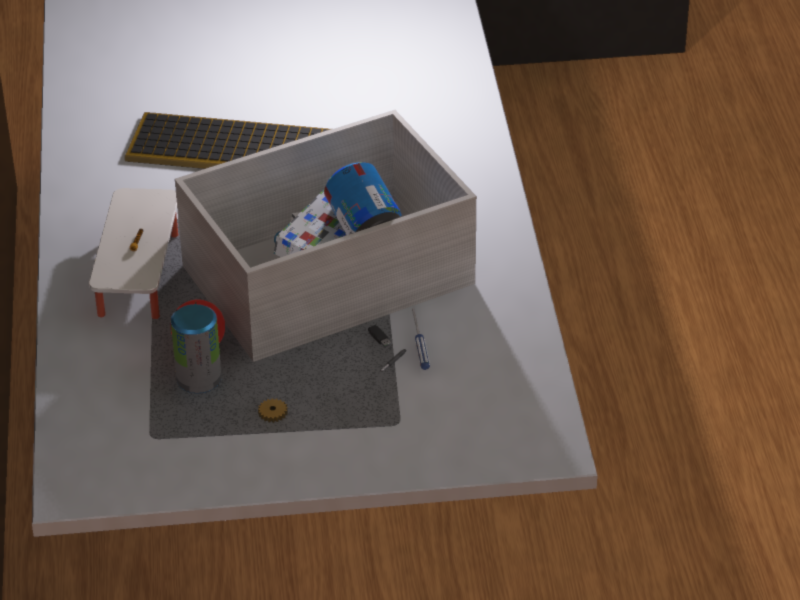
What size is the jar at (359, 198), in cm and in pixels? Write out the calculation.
Physical size ≈ 8.4 cm
Opposite edges: (335, 212), (384, 185)
Apparent size = sqrt((384 - 335)^2 + (212 - 185)^2) = 56 px
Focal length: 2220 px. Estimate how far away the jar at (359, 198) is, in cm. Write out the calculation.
Depth = focal length * physical size / apparent size = 2220 * 8.4 / 56 = 333.0 cm
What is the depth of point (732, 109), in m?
4.830
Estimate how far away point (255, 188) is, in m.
3.442
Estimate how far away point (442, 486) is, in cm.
309.2
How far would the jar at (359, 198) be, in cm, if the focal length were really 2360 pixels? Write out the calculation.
Depth = focal length * physical size / apparent size = 2360 * 8.4 / 56 = 354.0 cm
